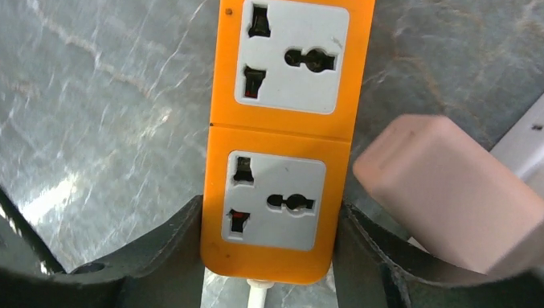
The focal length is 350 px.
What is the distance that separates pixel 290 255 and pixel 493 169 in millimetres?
69

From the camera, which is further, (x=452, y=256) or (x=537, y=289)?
(x=452, y=256)

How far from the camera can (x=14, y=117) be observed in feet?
0.532

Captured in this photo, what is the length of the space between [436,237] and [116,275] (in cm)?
8.1

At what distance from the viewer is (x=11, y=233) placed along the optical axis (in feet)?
0.564

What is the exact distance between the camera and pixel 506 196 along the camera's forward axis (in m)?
0.092

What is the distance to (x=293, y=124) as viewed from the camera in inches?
4.42

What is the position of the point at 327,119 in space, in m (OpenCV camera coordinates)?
(0.018, -0.011, 0.112)

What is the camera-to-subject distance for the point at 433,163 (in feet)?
0.324

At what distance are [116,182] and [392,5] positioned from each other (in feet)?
0.468

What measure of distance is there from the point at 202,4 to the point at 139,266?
11.1 cm

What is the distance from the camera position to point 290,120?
0.367 feet

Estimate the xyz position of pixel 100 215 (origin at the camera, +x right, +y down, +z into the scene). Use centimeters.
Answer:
(-8.3, 3.0, 16.6)

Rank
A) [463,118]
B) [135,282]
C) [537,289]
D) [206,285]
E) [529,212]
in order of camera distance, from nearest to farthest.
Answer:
1. [537,289]
2. [135,282]
3. [529,212]
4. [463,118]
5. [206,285]

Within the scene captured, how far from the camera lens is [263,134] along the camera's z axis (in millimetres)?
113

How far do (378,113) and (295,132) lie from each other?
50 mm

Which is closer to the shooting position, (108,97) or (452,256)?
(452,256)

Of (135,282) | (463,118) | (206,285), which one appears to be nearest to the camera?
(135,282)

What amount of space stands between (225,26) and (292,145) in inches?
1.65

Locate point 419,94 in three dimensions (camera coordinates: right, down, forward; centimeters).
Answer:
(6.0, -2.4, 14.2)

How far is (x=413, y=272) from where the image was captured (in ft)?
0.231

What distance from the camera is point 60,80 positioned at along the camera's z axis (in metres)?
0.157

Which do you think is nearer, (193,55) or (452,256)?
(452,256)
